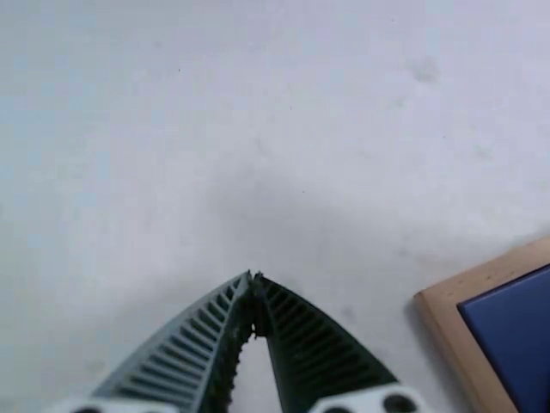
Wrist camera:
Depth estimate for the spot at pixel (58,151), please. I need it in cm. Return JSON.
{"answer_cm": 18.5}
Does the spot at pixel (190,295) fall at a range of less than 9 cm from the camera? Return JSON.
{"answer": false}
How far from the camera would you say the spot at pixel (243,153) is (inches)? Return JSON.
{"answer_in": 7.4}
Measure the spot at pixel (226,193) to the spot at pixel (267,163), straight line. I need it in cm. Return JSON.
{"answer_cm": 2.5}
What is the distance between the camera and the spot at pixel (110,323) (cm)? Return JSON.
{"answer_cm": 15.1}
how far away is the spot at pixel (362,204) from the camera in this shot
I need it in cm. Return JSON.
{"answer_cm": 17.7}
